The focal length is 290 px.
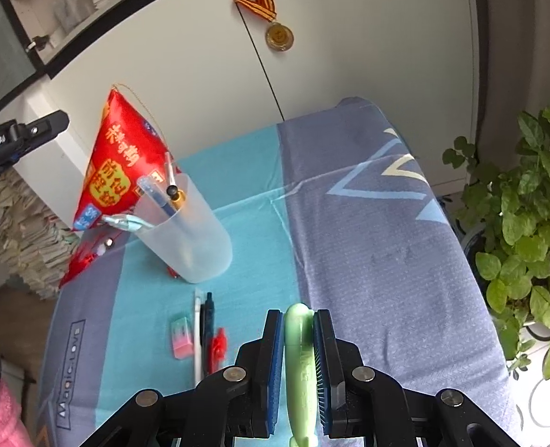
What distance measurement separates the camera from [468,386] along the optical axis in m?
0.146

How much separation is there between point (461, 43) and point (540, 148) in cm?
41.7

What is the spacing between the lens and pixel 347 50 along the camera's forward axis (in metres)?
0.547

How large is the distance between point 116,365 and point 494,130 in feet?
3.264

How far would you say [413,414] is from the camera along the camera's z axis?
5.8 centimetres

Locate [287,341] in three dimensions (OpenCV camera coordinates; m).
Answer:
(0.005, 0.050, 0.116)

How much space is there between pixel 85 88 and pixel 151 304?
0.598m

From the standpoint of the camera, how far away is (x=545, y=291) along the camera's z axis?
1.059 feet

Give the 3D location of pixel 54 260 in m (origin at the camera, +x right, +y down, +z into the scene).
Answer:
(-1.058, 0.151, 1.079)

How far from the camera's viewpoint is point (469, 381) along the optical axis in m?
0.148

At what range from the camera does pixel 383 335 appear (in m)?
0.201

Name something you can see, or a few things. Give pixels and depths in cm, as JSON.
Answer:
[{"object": "green pen", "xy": [300, 373], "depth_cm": 10.9}]

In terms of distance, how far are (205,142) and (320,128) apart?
1.282ft

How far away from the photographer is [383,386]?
6.7 centimetres

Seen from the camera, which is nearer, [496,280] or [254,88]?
[496,280]

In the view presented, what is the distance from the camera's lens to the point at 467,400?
53mm

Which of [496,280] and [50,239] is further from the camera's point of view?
[50,239]

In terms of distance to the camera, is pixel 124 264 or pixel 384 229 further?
pixel 124 264
